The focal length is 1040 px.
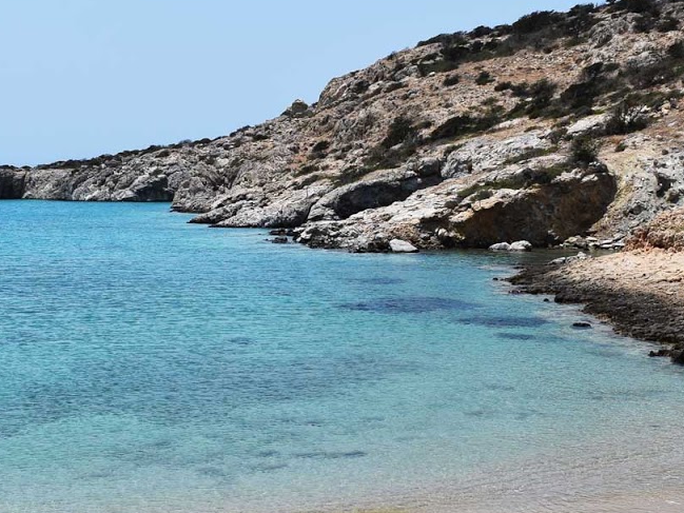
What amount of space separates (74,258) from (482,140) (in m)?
21.5

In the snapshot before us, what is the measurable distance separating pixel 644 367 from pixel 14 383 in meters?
12.4

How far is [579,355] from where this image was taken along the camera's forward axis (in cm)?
2292

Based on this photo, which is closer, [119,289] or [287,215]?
[119,289]

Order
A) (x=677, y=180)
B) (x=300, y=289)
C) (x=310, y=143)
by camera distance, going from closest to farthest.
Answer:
(x=300, y=289) < (x=677, y=180) < (x=310, y=143)

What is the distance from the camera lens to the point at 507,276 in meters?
36.9

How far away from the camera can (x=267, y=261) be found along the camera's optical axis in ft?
141

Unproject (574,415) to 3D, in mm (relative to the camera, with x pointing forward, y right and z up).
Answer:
(17621, 3722, -2601)

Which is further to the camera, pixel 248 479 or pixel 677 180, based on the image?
pixel 677 180

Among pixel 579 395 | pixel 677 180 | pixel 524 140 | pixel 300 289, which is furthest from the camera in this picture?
pixel 524 140

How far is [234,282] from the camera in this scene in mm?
35830

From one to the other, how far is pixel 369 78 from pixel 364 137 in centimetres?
1391

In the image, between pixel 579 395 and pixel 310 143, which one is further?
pixel 310 143

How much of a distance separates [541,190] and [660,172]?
470cm

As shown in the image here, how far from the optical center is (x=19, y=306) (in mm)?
30712

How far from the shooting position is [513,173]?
160 feet

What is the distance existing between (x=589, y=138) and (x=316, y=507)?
4034 centimetres

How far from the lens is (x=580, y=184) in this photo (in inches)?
1815

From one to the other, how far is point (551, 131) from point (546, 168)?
19.4ft

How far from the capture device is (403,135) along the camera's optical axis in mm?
62162

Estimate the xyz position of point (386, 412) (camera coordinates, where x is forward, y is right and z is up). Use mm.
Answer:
(17744, 711, -2626)

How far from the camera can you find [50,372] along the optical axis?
20.5 m

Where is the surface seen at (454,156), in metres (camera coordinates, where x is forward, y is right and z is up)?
(53.70, 5.47, 4.96)
